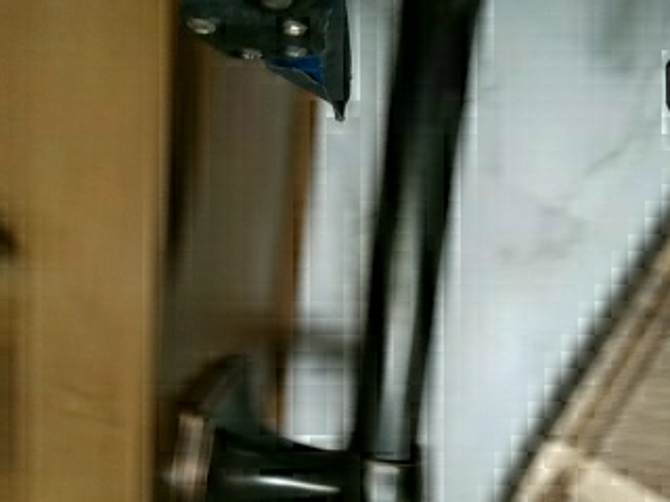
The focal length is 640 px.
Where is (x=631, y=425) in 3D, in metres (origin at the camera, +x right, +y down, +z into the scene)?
(0.103, 0.061, 0.221)

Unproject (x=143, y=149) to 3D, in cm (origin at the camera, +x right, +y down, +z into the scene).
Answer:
(-3.6, -1.9, 12.5)

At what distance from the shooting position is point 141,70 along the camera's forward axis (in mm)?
123

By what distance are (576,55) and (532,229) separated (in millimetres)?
63

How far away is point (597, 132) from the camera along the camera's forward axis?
22.5cm

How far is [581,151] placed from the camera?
227 millimetres

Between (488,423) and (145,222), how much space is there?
16.7 cm

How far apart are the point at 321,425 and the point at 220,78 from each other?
0.15 meters

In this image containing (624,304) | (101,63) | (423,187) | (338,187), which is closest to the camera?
(101,63)

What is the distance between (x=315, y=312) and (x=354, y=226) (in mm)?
37

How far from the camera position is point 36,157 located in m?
0.13

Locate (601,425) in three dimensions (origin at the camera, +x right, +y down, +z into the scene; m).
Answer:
(0.094, 0.062, 0.223)

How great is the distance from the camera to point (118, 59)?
0.406ft

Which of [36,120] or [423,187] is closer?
[36,120]

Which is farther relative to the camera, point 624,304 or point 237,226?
point 624,304

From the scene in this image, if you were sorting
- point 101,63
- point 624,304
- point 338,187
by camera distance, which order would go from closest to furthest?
point 101,63, point 624,304, point 338,187

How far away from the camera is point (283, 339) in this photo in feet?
0.81

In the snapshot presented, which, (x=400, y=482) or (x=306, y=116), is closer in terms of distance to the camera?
(x=400, y=482)

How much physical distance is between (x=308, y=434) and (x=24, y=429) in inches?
5.42

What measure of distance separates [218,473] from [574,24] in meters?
0.19

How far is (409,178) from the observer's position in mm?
160

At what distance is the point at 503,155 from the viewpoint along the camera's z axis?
0.763 feet

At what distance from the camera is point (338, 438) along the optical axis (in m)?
0.26
